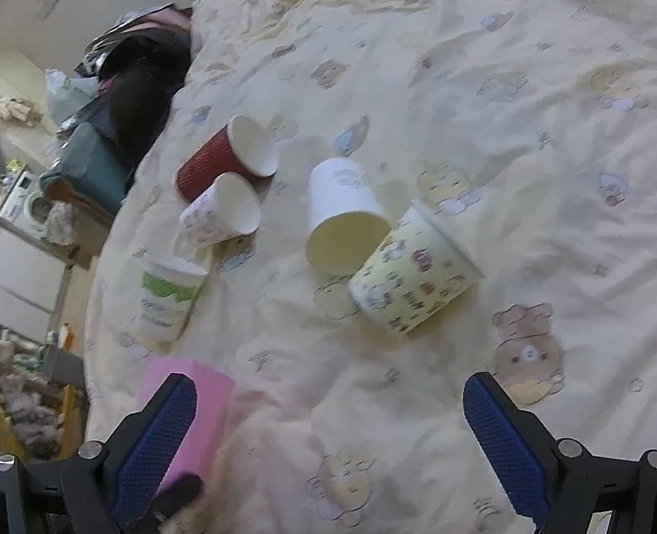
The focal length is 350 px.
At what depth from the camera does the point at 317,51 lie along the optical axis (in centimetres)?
51.9

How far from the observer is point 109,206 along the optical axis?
589 mm

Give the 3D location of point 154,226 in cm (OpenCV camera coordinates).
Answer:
(-24.9, -5.9, 45.3)

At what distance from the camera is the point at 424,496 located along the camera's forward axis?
0.570 feet

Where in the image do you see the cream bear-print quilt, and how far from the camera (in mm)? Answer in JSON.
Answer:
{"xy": [570, 129], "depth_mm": 230}

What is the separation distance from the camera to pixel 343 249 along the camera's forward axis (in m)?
0.26

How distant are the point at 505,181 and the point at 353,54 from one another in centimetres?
33.7

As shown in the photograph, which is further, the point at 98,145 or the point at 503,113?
the point at 98,145

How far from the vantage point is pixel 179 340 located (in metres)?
0.35

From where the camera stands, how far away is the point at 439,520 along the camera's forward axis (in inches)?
6.29

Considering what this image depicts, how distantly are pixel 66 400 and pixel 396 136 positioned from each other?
162.5 cm

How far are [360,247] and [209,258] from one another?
8.11 inches

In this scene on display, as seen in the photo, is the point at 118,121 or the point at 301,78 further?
the point at 118,121

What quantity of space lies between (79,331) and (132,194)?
1.71 metres

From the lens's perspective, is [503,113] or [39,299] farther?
[39,299]

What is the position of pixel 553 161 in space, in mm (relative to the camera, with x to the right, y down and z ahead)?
(180, -86, 229)

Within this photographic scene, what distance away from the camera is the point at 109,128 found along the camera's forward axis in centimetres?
61.7

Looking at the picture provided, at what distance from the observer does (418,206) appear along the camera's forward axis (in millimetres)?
209
